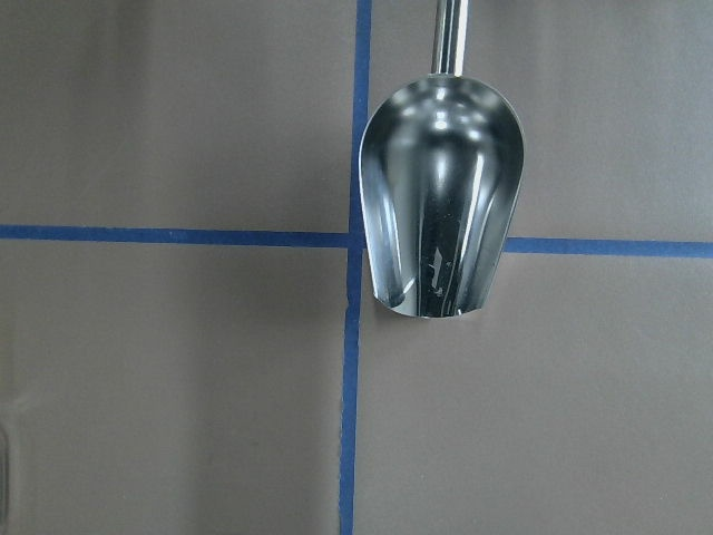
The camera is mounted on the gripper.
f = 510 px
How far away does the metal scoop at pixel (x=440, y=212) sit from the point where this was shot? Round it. Around 12in.
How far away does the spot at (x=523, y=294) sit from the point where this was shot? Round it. Around 13in.
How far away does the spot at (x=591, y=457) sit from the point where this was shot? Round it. Around 13in.
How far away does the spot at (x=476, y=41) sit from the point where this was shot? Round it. Around 14in.
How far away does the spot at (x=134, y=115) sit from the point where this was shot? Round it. Around 14in.
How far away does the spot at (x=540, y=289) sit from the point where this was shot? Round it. Around 13in.
